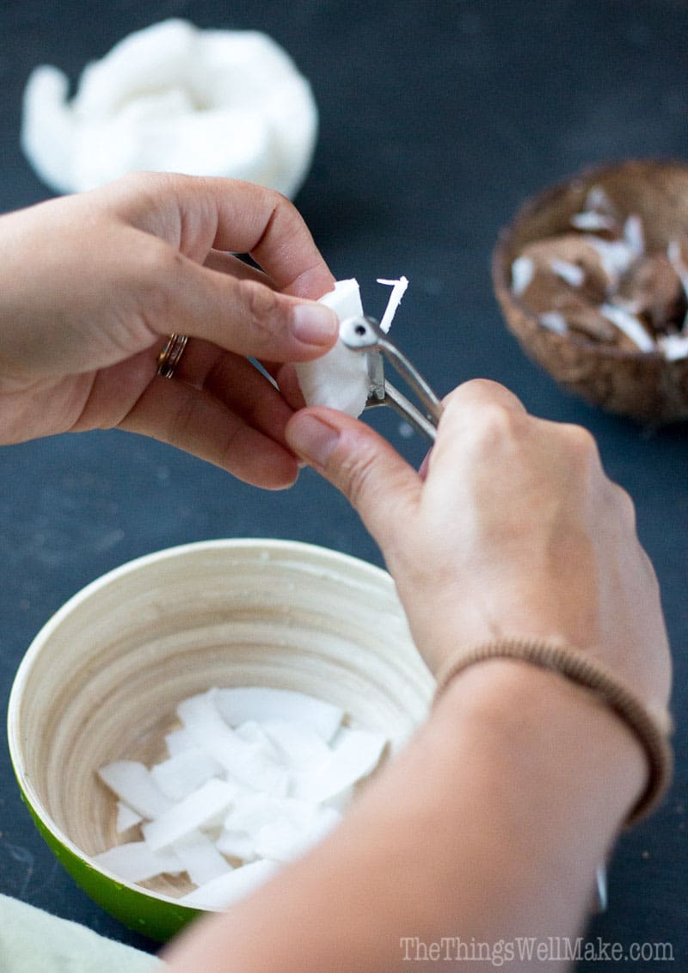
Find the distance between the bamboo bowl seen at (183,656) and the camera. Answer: 23.6 inches, roughly.
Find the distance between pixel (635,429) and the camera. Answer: 29.3 inches, roughly.
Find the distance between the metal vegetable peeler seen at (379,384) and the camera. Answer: 20.7 inches, roughly.
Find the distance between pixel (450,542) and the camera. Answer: 17.6 inches, roughly.
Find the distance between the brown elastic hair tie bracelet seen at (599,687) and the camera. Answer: 16.6 inches, roughly.
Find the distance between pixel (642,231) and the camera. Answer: 32.2 inches, roughly.
